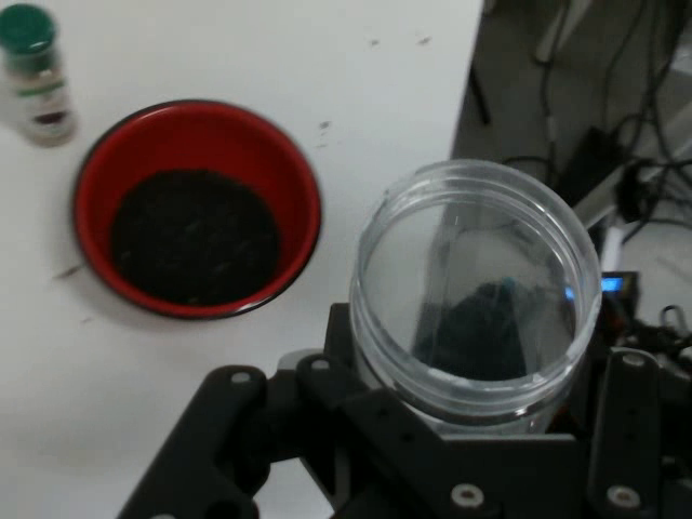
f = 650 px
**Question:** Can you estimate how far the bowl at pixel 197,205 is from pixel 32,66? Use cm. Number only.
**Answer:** 12.7

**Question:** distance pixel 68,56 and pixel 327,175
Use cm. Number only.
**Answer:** 21.6

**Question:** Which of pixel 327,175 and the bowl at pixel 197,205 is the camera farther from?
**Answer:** pixel 327,175

